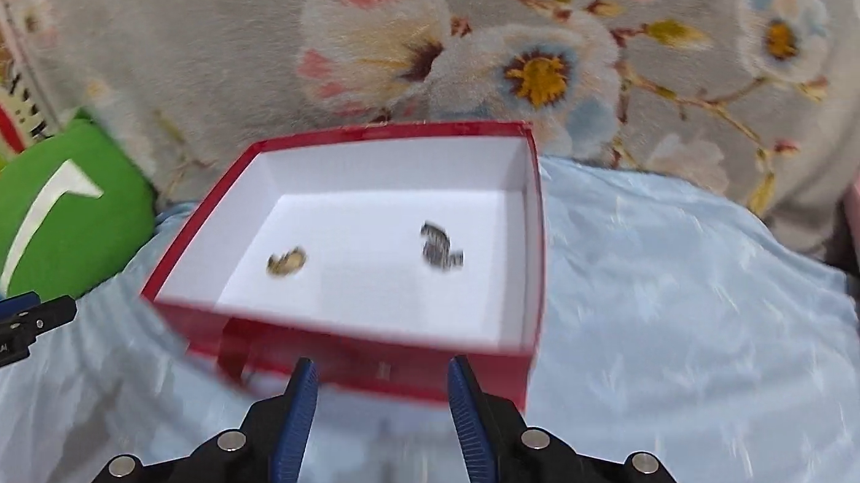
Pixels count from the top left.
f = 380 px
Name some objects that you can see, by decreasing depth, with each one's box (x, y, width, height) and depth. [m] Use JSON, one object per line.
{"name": "gold hair clip", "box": [267, 247, 40, 30], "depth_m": 0.400}
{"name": "red and white box", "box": [143, 122, 401, 286], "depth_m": 0.379}
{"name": "silver hair clip", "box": [420, 222, 44, 49], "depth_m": 0.365}

